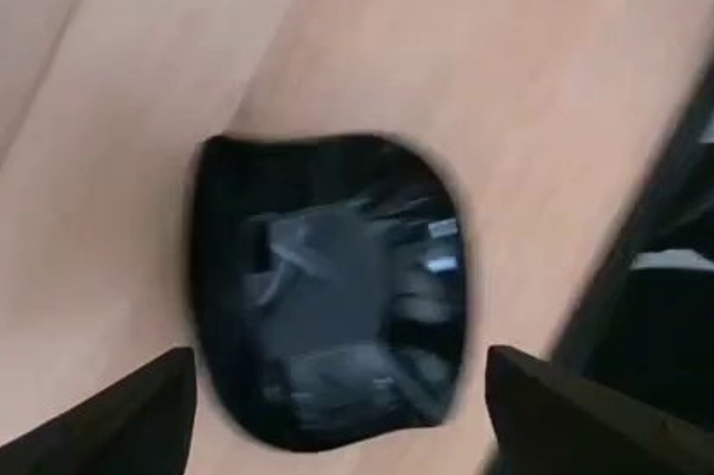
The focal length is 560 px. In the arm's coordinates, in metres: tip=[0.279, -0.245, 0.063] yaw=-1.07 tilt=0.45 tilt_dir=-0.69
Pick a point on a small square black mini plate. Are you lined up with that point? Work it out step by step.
Small square black mini plate: at (326, 283)
Going straight down, the gripper lands at: (274, 327)
Gap right in the image ≈ 0.015 m
Gap up in the image ≈ 0.011 m
Image right, in the arm's axes = (cos(yaw), sin(yaw)) = (cos(-1.07), sin(-1.07)) = (0.480, -0.877)
Image up, in the arm's axes = (-sin(yaw), cos(yaw)) = (0.877, 0.480)
Move = gap right * image right + gap up * image up = 0.015 * (0.480, -0.877) + 0.011 * (0.877, 0.480) = (0.017, -0.008) m
Target = tip + move = (0.279, -0.245) + (0.017, -0.008) = (0.296, -0.253) m
Length of the move = sqrt(0.017^2 + (-0.008)^2) = 0.019 m
Lined up (within 0.02 m)? 0.019 < 0.02, so yes
